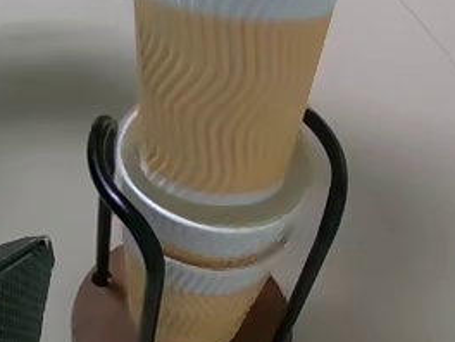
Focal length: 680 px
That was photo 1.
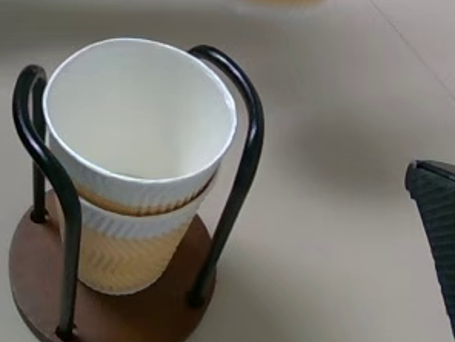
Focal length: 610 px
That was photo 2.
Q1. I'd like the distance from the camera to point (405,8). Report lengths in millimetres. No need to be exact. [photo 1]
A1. 550 millimetres

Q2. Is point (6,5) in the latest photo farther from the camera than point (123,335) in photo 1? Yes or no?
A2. yes

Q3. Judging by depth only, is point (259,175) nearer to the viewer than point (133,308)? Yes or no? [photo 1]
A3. yes

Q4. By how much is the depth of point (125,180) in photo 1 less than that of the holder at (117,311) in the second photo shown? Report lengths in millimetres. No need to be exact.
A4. 58 millimetres

